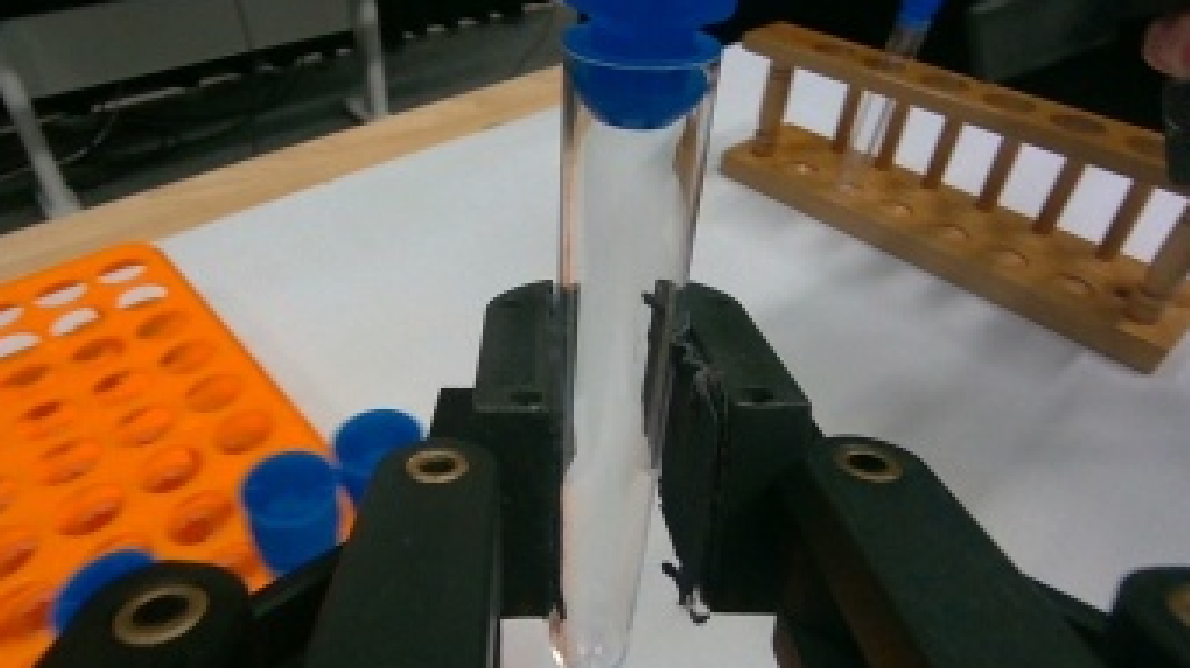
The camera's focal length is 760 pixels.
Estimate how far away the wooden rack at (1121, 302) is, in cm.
34.7
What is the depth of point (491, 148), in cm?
48.8
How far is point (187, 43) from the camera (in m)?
1.602
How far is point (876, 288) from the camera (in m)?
0.376
